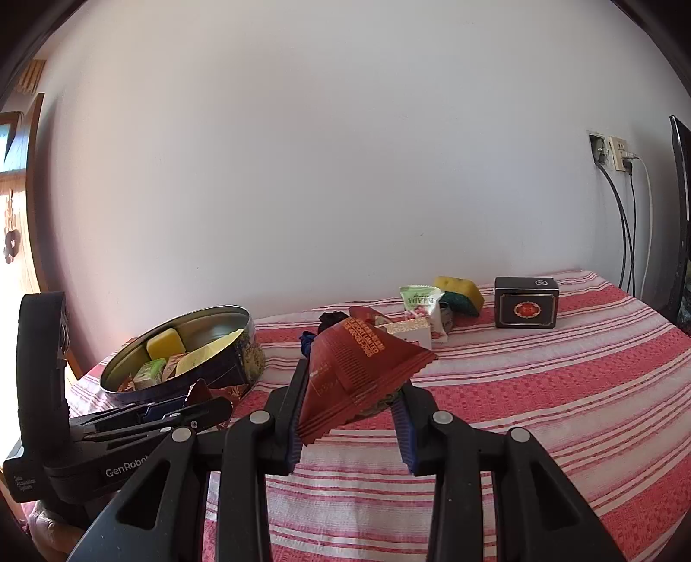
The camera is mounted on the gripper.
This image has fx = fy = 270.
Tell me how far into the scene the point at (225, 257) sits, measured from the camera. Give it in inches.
19.2 inches.
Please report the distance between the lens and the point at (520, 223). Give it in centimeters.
41.5 centimeters.
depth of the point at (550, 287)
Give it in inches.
10.3 inches.
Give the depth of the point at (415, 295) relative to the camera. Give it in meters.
0.310 meters.
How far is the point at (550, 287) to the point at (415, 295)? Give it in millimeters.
181 millimeters.
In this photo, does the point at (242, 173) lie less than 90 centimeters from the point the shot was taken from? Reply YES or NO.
YES.
